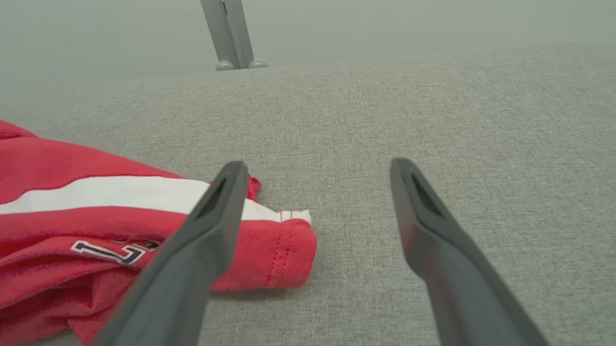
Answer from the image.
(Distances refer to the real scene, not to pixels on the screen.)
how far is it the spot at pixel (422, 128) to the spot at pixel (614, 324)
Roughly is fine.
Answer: approximately 16 centimetres
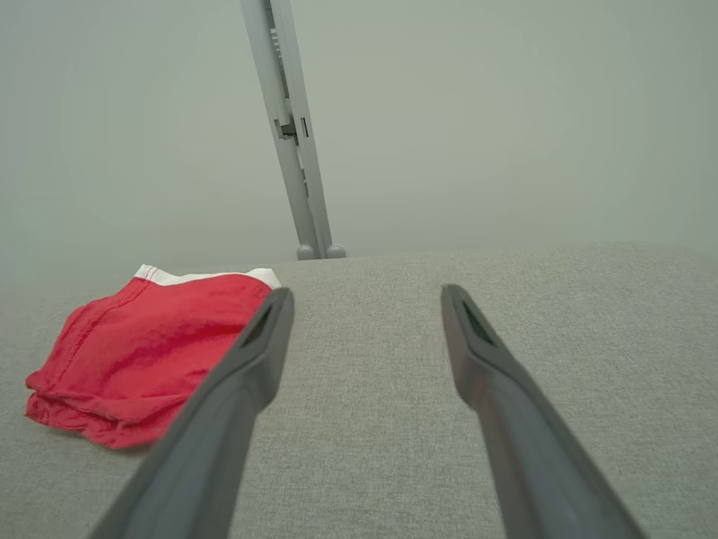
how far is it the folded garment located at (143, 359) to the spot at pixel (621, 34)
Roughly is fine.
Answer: approximately 76 centimetres
